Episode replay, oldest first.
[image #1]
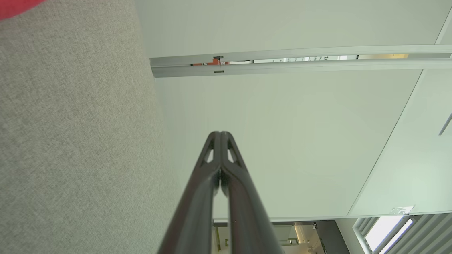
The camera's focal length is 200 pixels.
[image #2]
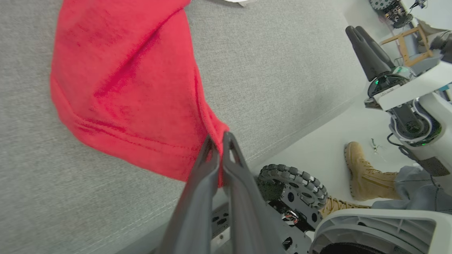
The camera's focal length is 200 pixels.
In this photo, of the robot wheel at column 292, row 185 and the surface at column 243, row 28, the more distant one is the robot wheel at column 292, row 185.
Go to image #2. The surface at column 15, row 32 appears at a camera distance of 12.7 centimeters.
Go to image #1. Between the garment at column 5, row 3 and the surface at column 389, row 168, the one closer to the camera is the garment at column 5, row 3.
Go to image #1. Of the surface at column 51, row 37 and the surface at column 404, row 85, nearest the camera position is the surface at column 51, row 37.
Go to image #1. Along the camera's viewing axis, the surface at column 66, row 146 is 16.2 centimeters out.
